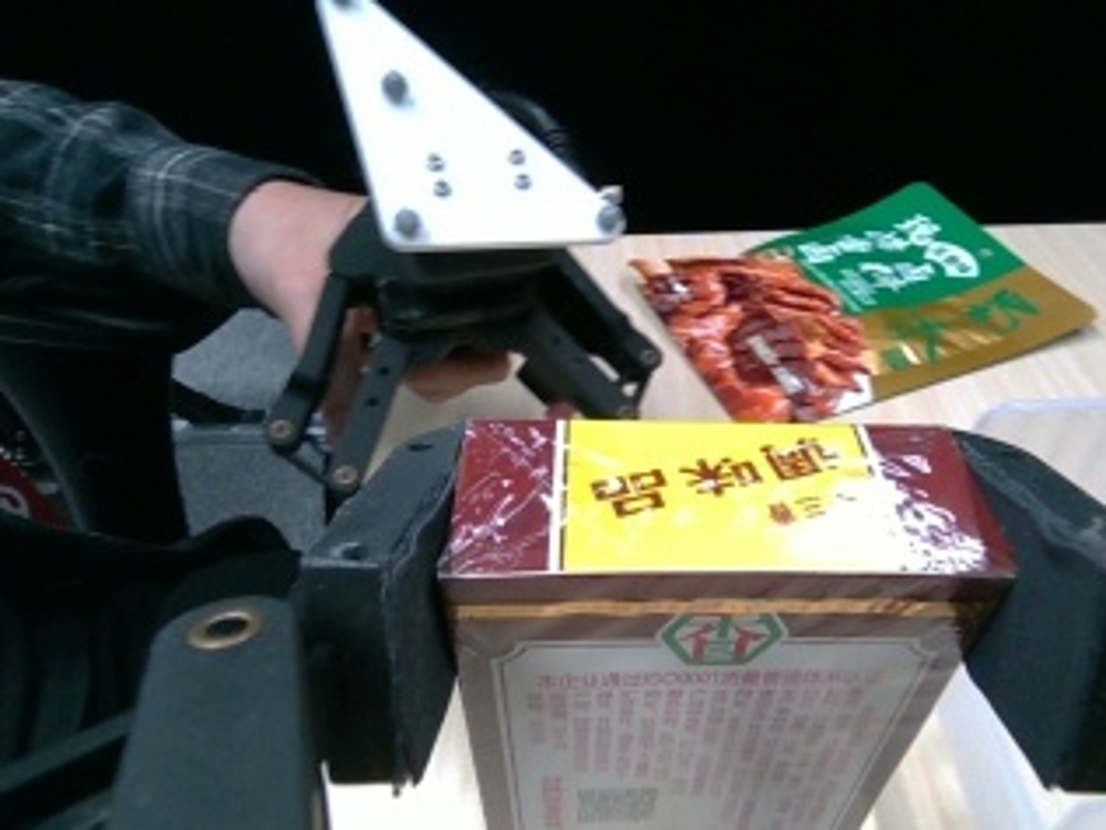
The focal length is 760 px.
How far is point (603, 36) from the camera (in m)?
0.733
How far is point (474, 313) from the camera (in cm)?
24.0
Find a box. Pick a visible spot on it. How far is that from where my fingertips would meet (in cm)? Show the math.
Where the fingertips would meet: pixel (689, 464), depth ≈ 11.2 cm
Box: pixel (726, 583), depth ≈ 7.6 cm
Ahead = object depth - fingertip depth = 7.6 - 11.2 = -3.6 cm
Right of the fingertips ≈ 0.1 cm
Down from the fingertips ≈ 1.0 cm
Total distance = sqrt(ahead^2 + right^2 + down^2) = sqrt((-3.6)^2 + 0.1^2 + 1.0^2) = 3.7 cm
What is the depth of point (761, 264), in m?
0.464
